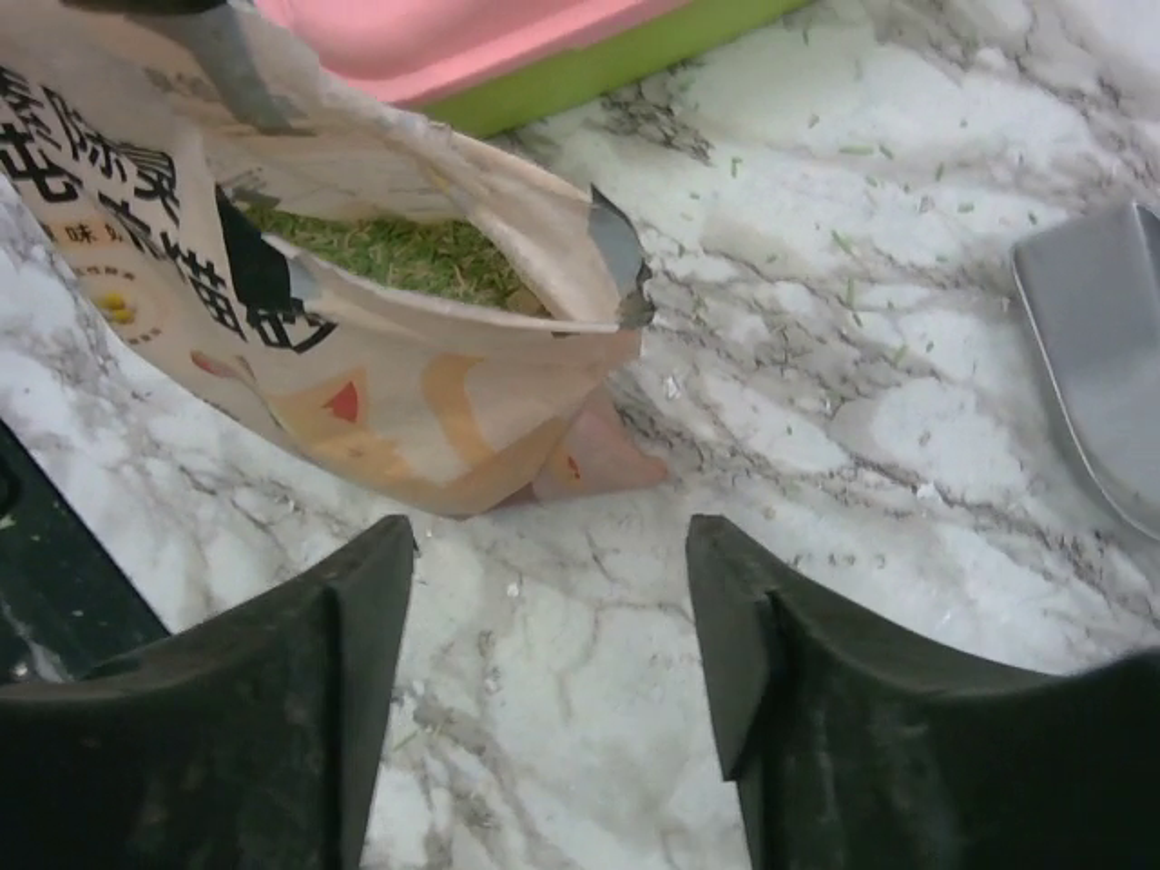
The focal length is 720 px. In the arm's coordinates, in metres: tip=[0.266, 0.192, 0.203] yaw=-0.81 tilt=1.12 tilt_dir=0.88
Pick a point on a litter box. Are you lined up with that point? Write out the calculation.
Litter box: pixel (490, 67)
Going straight down, the gripper lands at: (662, 564)
Offset right in the image ≈ -0.054 m
Offset up in the image ≈ 0.205 m
Image right, in the arm's axes = (cos(yaw), sin(yaw)) = (cos(-0.81), sin(-0.81)) = (0.689, -0.724)
Image up, in the arm's axes = (-sin(yaw), cos(yaw)) = (0.724, 0.689)
Move = offset right × image right + offset up × image up = -0.054 × (0.689, -0.724) + 0.205 × (0.724, 0.689) = (0.111, 0.180) m
Target = tip + move = (0.266, 0.192) + (0.111, 0.180) = (0.377, 0.372) m
Distance to move = √(0.111² + 0.180²) = 0.211 m
Lined up (within 0.02 m)? 0.211 ≥ 0.02, so no
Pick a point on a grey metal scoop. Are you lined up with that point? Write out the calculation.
Grey metal scoop: pixel (1090, 270)
Going straight down, the gripper lands at: (662, 564)
Offset right in the image ≈ 0.183 m
Offset up in the image ≈ 0.112 m
Image right, in the arm's axes = (cos(yaw), sin(yaw)) = (cos(-0.81), sin(-0.81)) = (0.689, -0.724)
Image up, in the arm's axes = (-sin(yaw), cos(yaw)) = (0.724, 0.689)
Move = offset right × image right + offset up × image up = 0.183 × (0.689, -0.724) + 0.112 × (0.724, 0.689) = (0.207, -0.055) m
Target = tip + move = (0.266, 0.192) + (0.207, -0.055) = (0.473, 0.137) m
Distance to move = √(0.207² + (-0.055)²) = 0.214 m
Lined up (within 0.02 m)? 0.214 ≥ 0.02, so no
